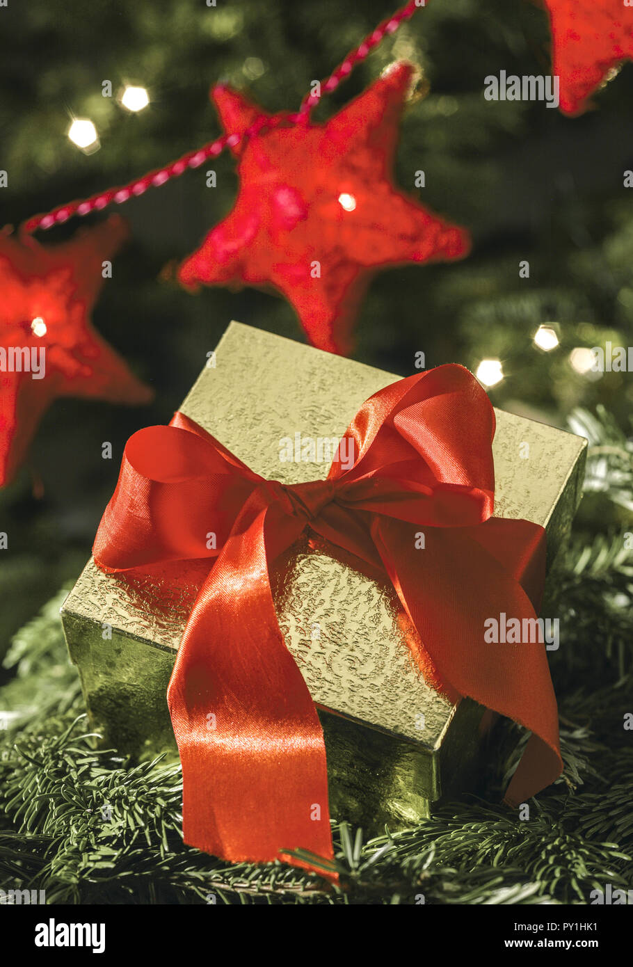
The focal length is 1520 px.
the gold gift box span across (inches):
4.3
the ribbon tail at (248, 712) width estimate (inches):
1.3
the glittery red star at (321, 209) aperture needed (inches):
3.2
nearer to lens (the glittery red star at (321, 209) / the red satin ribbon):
red satin ribbon
